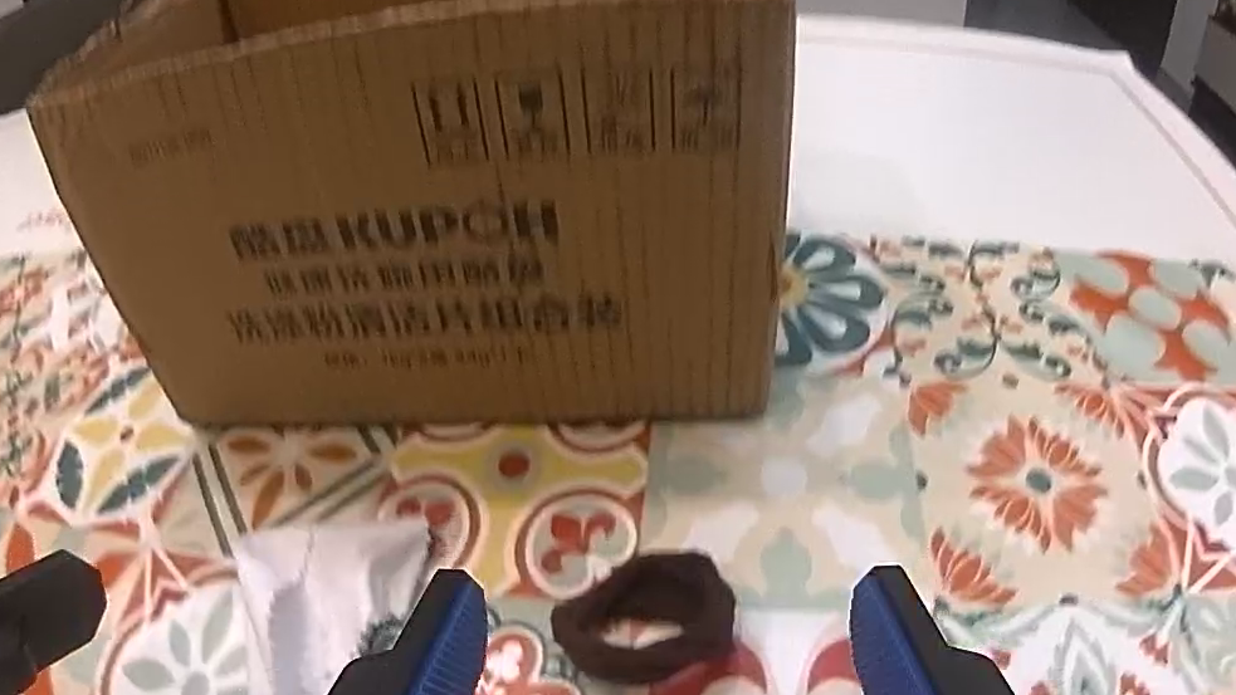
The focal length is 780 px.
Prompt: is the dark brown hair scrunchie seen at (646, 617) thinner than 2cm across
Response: No

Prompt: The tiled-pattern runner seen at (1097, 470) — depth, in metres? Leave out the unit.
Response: 0.250

